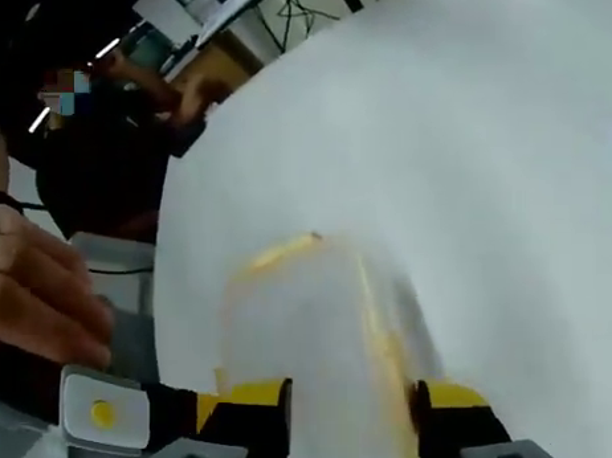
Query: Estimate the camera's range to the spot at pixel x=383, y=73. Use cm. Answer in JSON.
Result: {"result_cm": 28}
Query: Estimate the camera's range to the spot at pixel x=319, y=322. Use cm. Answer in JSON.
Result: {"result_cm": 20}
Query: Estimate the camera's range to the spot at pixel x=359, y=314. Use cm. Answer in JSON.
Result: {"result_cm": 19}
